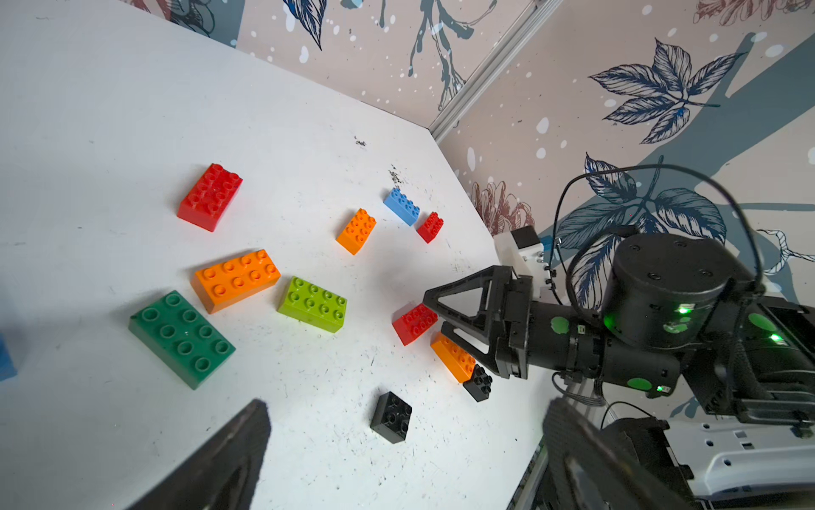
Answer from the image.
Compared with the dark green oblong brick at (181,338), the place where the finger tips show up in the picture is lower.
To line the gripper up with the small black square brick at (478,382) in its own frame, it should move 9.8 centimetres right and 23.6 centimetres down.
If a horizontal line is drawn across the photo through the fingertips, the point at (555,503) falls below it.
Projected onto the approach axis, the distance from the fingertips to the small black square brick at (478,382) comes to 20.5 centimetres.
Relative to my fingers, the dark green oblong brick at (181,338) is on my left.
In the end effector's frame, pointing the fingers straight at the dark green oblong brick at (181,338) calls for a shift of 16.3 centimetres left and 5.9 centimetres down.
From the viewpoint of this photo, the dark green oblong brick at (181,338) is 20.7 centimetres away.
